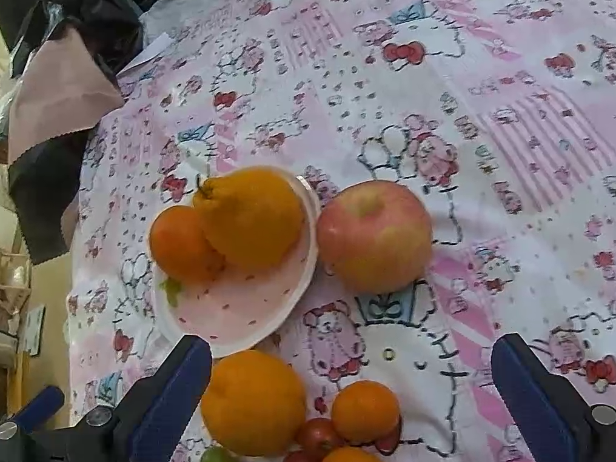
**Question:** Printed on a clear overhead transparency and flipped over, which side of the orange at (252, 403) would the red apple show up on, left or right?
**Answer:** left

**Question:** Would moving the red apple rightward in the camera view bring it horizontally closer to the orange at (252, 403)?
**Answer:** no

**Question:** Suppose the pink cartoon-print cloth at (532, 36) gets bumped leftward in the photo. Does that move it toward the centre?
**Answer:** yes

